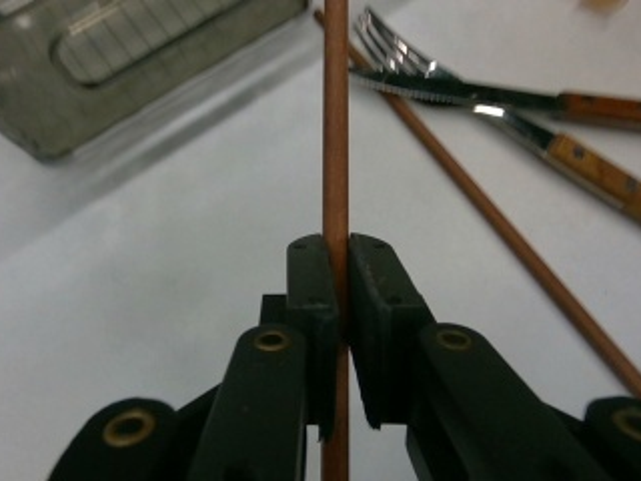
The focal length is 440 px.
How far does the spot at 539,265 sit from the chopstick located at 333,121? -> 14.6 cm or so.
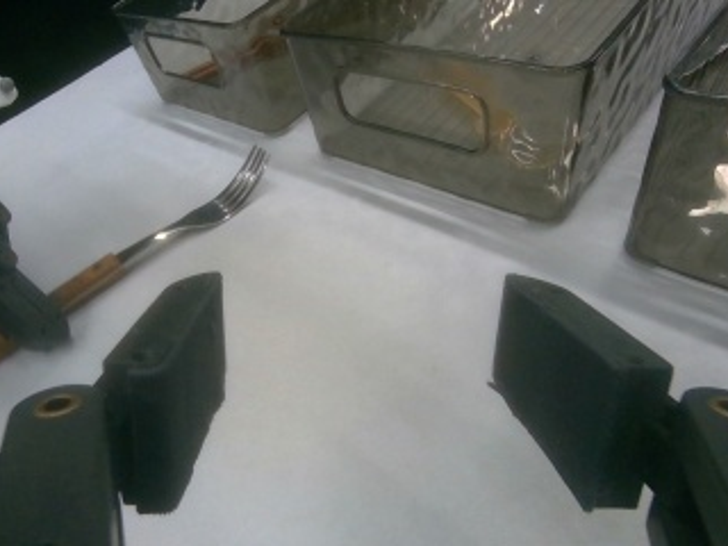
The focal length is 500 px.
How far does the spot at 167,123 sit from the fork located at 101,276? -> 16.3 cm or so.
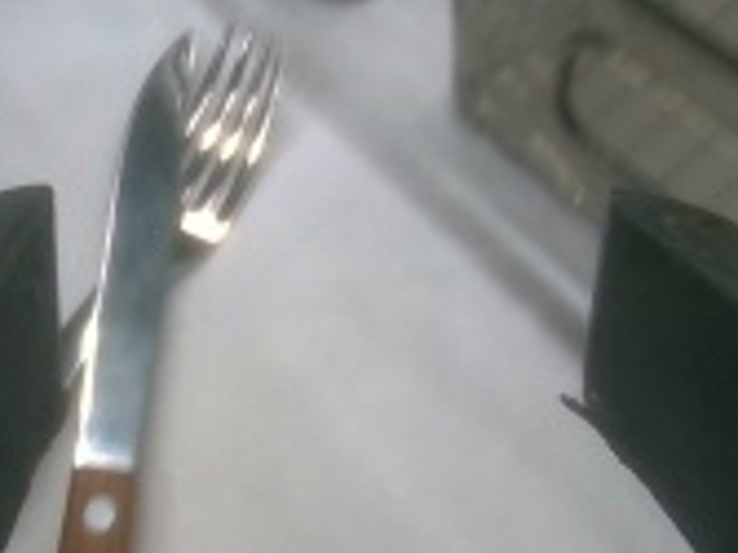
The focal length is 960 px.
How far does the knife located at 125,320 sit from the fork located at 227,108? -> 6.0 cm or so.
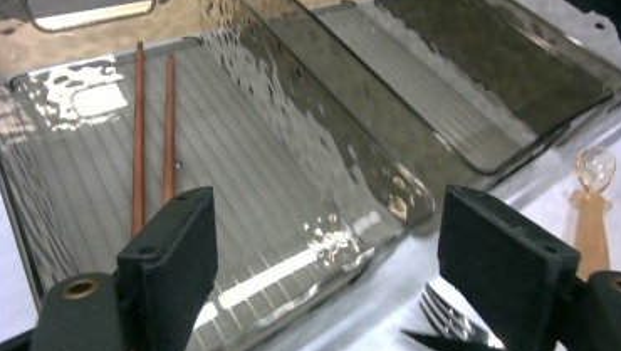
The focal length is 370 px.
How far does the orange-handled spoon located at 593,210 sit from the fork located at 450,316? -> 15.4 cm or so.
